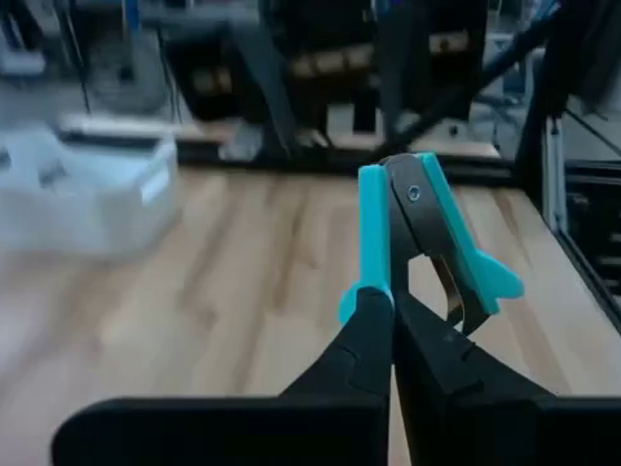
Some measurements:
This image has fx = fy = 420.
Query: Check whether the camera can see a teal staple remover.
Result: yep
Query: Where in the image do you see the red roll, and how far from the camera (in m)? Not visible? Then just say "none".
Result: none
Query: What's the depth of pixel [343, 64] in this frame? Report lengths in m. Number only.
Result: 0.256
